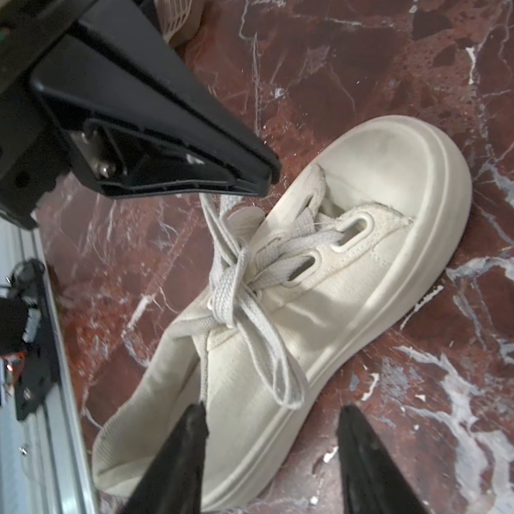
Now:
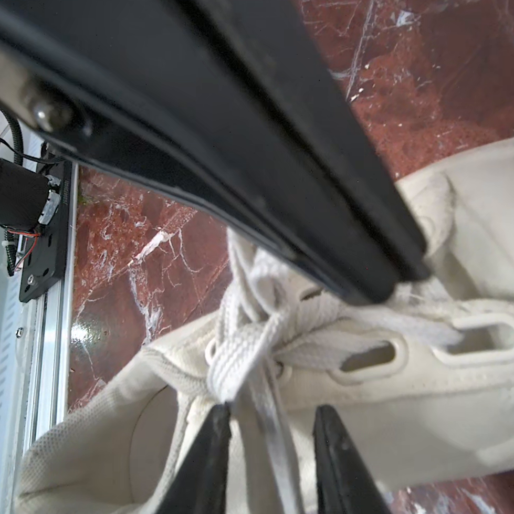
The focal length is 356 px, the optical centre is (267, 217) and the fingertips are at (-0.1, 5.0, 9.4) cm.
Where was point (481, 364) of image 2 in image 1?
[356, 243]
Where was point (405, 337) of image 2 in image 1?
[316, 248]
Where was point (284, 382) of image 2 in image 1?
[260, 299]
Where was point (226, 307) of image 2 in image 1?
[214, 268]
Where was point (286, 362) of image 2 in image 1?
[257, 288]
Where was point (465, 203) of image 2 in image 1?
[328, 173]
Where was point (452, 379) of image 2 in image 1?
[345, 258]
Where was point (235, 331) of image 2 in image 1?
[221, 277]
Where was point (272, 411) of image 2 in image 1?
[260, 313]
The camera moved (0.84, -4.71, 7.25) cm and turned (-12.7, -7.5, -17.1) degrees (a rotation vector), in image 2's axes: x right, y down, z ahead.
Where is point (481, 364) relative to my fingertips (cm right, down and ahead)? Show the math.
Same point in image 1: (356, 243)
Lens distortion: small
Corrected for the turn = (356, 243) rotated by (12.7, 7.5, 17.1) degrees = (407, 198)
Disparity in y = 198 - 364 = -166 px
Pixels from centre = 198 - 217 = -19 px
Depth = (focal length · move down - pixels from centre · move ahead) / disparity = (356 · (-4.71) - (-19) · 7.25) / (-166) = (-1676.76 - (-137.75)) / (-166) = -1539.01 / (-166) = 9.3 cm
Right of the camera ≈ 5.6 cm
Down from the camera ≈ 3.6 cm
Offset = (right, down, depth) - fingertips = (5.6, 3.6, 9.3) - (-0.1, 5.0, 9.4) = (5.7, -1.4, -0.1) cm
Would the fingertips close on that exact spot? no
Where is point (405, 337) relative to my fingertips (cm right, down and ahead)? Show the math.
Same point in image 1: (316, 248)
Lens distortion: small
Corrected for the turn = (316, 248) rotated by (12.7, 7.5, 17.1) degrees = (364, 190)
Disparity in y = 190 - 337 = -147 px
Pixels from centre = 190 - 217 = -27 px
Depth = (focal length · move down - pixels from centre · move ahead) / disparity = (356 · (-4.71) - (-27) · 7.25) / (-147) = (-1676.76 - (-195.75)) / (-147) = -1481.01 / (-147) = 10.1 cm
Right of the camera ≈ 3.9 cm
Down from the camera ≈ 3.2 cm
Offset = (right, down, depth) - fingertips = (3.9, 3.2, 10.1) - (-0.1, 5.0, 9.4) = (4.0, -1.8, 0.7) cm
Would the fingertips close on that exact spot? maybe
